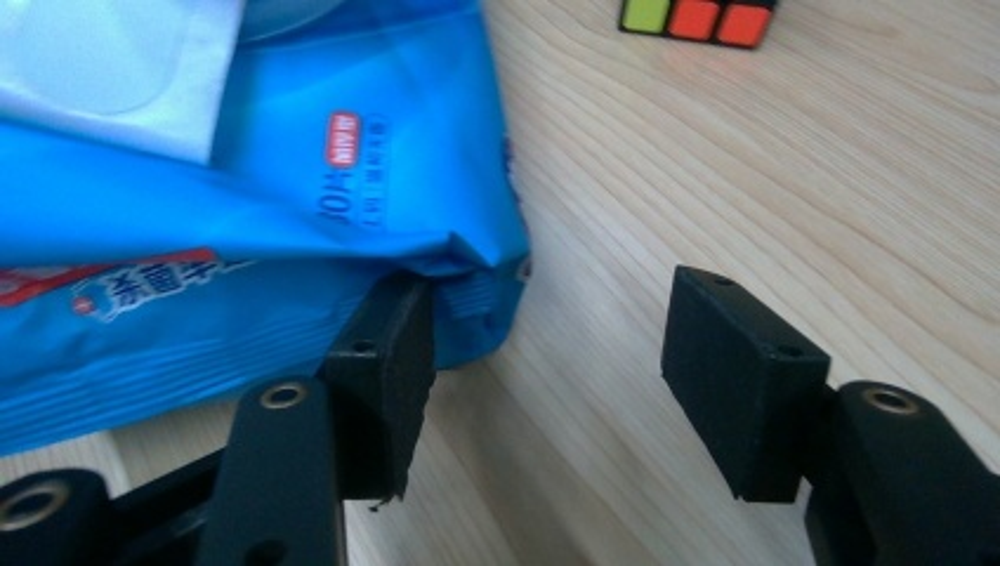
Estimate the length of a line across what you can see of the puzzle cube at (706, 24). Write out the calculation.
Real span: about 5.4 cm
Endpoints: (619, 24), (767, 24)
Apparent span = 767 - 619 = 148 px
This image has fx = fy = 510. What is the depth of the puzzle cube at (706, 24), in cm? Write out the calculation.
Depth = focal length * real span / apparent span = 510 * 5.4 / 148 = 18.6 cm
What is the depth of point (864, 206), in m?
0.160
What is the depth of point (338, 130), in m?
0.140
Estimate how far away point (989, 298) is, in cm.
14.3
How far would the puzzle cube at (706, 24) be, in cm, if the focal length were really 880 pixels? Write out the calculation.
Depth = focal length * real span / apparent span = 880 * 5.4 / 148 = 32.1 cm
